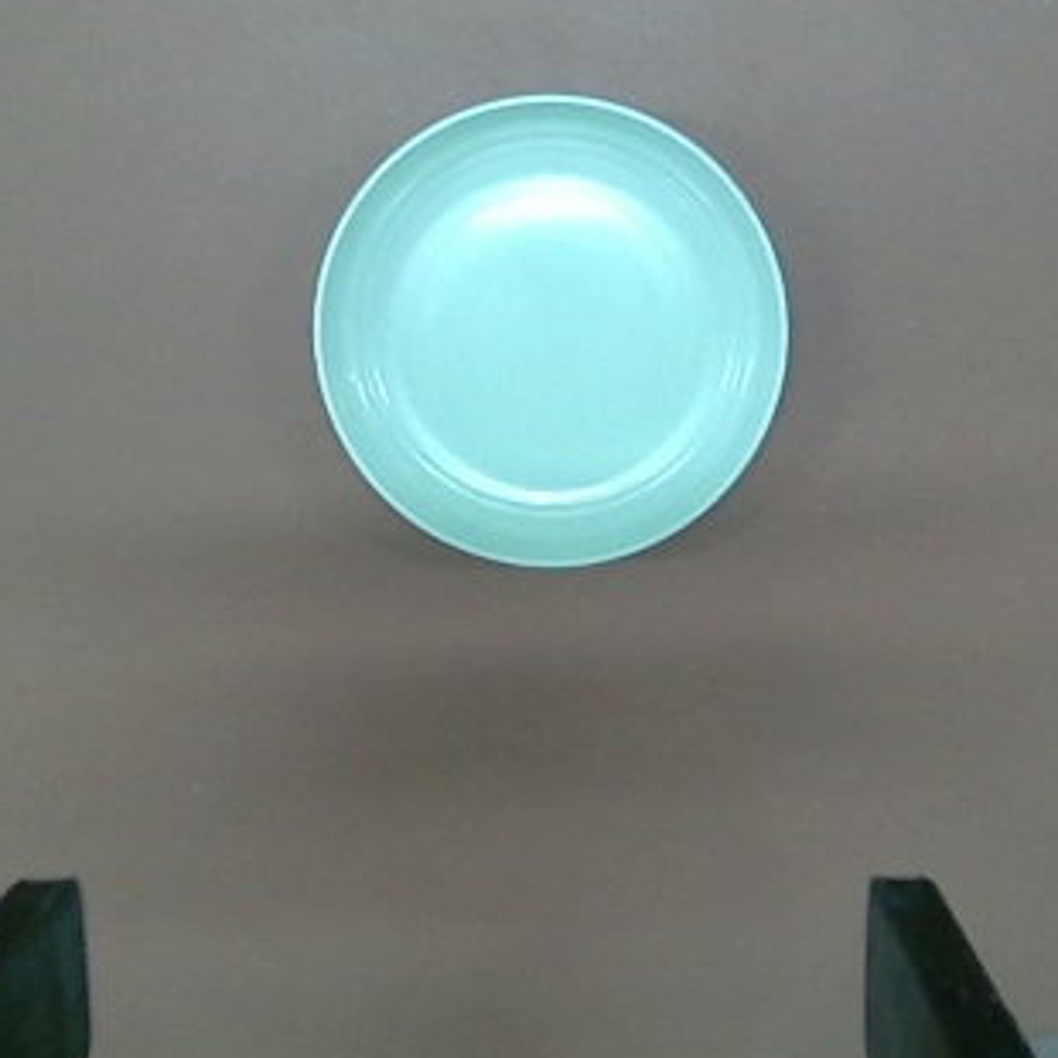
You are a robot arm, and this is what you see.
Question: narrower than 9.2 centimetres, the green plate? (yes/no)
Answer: No

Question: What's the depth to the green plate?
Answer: From the viewpoint of this photo, the green plate is 57.1 centimetres away.

